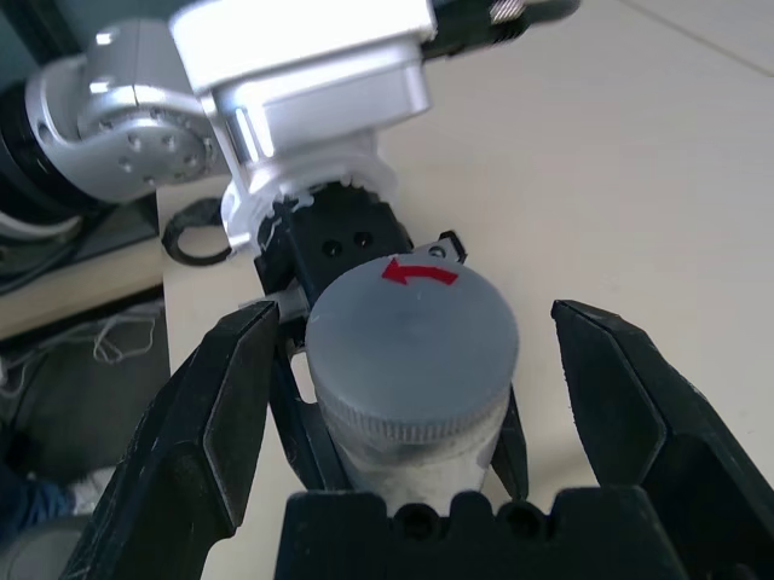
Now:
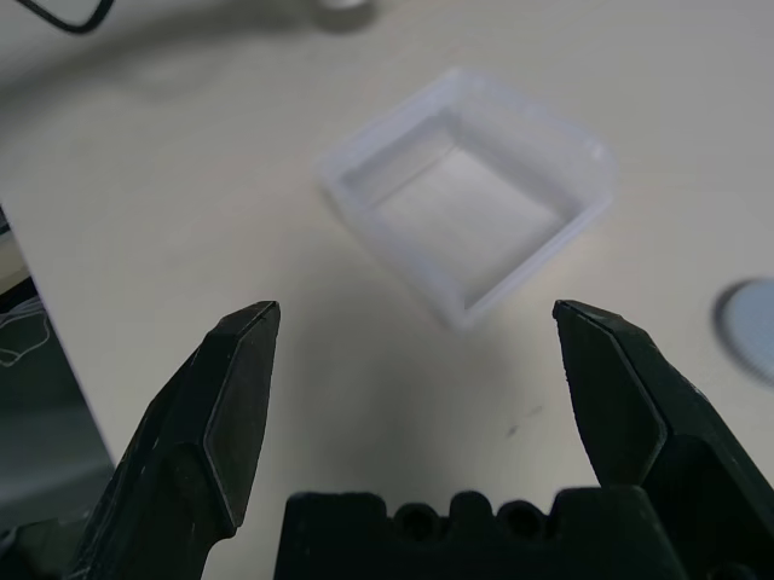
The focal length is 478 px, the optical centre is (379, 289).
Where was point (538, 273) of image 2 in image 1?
out of view
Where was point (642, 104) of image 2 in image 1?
out of view
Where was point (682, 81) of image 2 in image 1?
out of view
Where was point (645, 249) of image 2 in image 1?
out of view
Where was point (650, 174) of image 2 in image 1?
out of view
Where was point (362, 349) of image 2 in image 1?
out of view
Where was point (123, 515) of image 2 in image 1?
on the gripper
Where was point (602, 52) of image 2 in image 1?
out of view
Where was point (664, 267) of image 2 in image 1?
out of view
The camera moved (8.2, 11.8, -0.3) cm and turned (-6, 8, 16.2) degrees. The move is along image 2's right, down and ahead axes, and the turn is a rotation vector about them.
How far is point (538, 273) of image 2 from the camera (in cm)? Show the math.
Same point in image 1: out of view, so can't triangulate
Depth ≈ 19.0 cm
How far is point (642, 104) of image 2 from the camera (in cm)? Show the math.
Same point in image 1: out of view, so can't triangulate
Depth ≈ 23.3 cm
